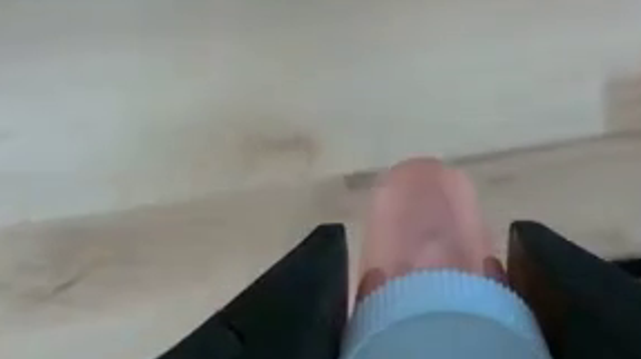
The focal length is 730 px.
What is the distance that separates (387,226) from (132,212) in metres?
0.202

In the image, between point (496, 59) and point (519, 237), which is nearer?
point (519, 237)

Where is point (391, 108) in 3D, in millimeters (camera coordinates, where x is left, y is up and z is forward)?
(-29, 29, 286)

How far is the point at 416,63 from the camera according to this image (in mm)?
281

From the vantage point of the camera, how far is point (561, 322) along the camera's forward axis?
8.2 centimetres

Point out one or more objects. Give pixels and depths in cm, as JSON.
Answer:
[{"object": "pink bottle", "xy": [425, 237], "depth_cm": 9.9}]

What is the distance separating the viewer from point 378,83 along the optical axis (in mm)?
283

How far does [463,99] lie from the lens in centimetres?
28.7

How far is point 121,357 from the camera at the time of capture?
30.8cm

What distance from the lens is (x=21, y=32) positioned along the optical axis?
0.885 feet

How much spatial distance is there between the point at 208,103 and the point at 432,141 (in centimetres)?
9.0

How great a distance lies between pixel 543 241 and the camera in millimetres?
97

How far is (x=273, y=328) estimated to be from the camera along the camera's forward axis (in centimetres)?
7.3

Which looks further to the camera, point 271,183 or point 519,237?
point 271,183

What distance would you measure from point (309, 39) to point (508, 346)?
21.3 cm

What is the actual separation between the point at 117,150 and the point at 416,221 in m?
0.202

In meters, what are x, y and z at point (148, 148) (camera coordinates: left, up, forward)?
(0.066, 0.012, 0.285)
